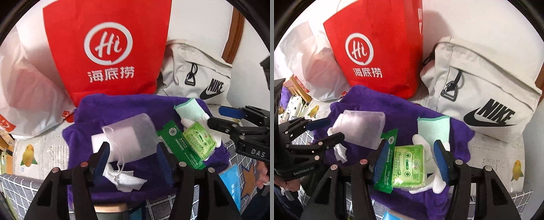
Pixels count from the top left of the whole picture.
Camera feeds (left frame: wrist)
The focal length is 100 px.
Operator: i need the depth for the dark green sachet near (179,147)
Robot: Estimated at 19.0 centimetres.
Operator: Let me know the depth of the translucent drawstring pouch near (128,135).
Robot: The camera is 18.0 centimetres from the translucent drawstring pouch near (128,135).
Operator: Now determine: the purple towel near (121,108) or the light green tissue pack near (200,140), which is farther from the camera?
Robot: Looks like the purple towel.
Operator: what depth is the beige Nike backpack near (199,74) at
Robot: About 22.4 centimetres.
